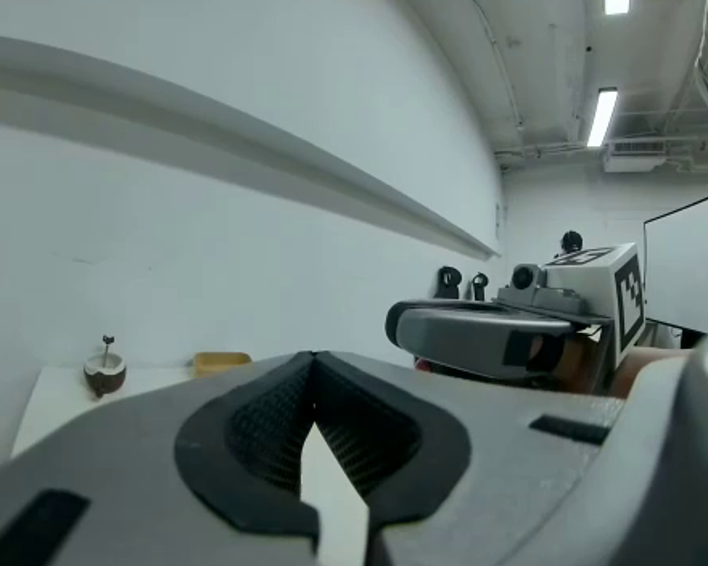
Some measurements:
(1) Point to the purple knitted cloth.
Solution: I can't see the purple knitted cloth here.
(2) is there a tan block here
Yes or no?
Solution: Yes
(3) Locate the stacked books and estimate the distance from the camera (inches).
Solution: I don't see the stacked books anywhere in the frame.
